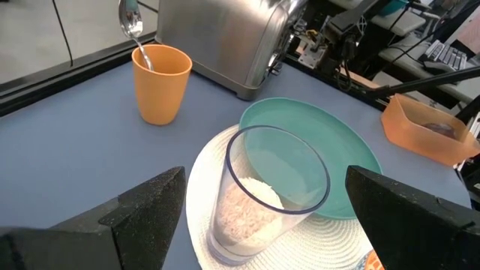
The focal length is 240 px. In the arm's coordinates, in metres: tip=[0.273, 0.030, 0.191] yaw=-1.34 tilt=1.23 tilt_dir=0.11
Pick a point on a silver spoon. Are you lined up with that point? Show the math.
Silver spoon: at (130, 16)
Spot straight below the gripper: below the picture
Offset right in the picture ≈ -0.144 m
Offset up in the picture ≈ 0.263 m
Picture right, in the arm's axes = (cos(yaw), sin(yaw)) = (cos(-1.34), sin(-1.34)) = (0.229, -0.973)
Picture up, in the arm's axes = (-sin(yaw), cos(yaw)) = (0.973, 0.229)
Move = offset right × picture right + offset up × picture up = -0.144 × (0.229, -0.973) + 0.263 × (0.973, 0.229) = (0.223, 0.200) m
New position = tip + move = (0.273, 0.030) + (0.223, 0.200) = (0.496, 0.230) m
Distance to move = √(0.223² + 0.200²) = 0.300 m
Lined up (within 0.02 m)? 0.300 ≥ 0.02, so no
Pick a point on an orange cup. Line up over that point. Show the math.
Orange cup: at (160, 85)
Spot straight below the gripper: below the picture
Offset right in the picture ≈ -0.089 m
Offset up in the picture ≈ 0.221 m
Picture right, in the arm's axes = (cos(yaw), sin(yaw)) = (cos(-1.34), sin(-1.34)) = (0.229, -0.973)
Picture up, in the arm's axes = (-sin(yaw), cos(yaw)) = (0.973, 0.229)
Move = offset right × picture right + offset up × picture up = -0.089 × (0.229, -0.973) + 0.221 × (0.973, 0.229) = (0.195, 0.137) m
New position = tip + move = (0.273, 0.030) + (0.195, 0.137) = (0.468, 0.167) m
Distance to move = √(0.195² + 0.137²) = 0.238 m
Lined up before moving (within 0.02 m)? 0.238 ≥ 0.02, so no
